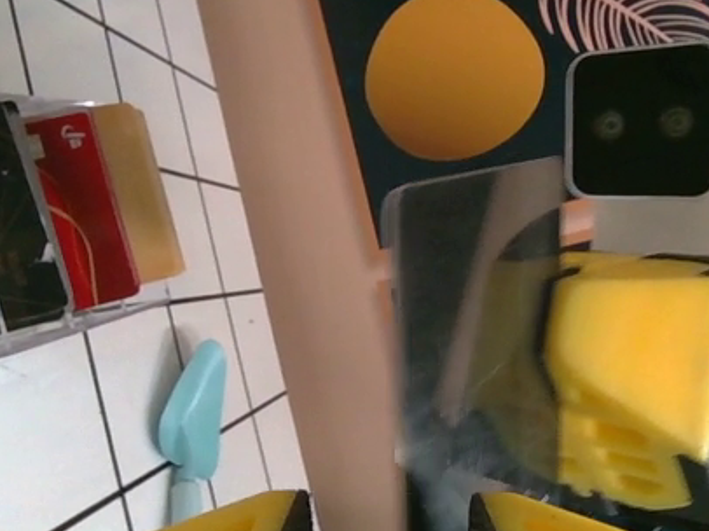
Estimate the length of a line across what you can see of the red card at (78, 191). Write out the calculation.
Real size ≈ 8.4 cm
Edge pixels: (59, 117), (108, 301)
Size in pixels = √((108 − 59)² + (301 − 117)²) = 190 px
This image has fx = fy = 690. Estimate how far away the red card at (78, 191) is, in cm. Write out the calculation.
Depth = focal length × real size / size in pixels = 690 × 8.4 / 190 = 30.5 cm
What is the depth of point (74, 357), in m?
0.365
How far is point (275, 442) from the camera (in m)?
0.609
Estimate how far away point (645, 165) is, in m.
0.194
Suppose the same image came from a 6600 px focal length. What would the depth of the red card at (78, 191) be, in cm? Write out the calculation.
Depth = focal length × real size / size in pixels = 6600 × 8.4 / 190 = 291.8 cm
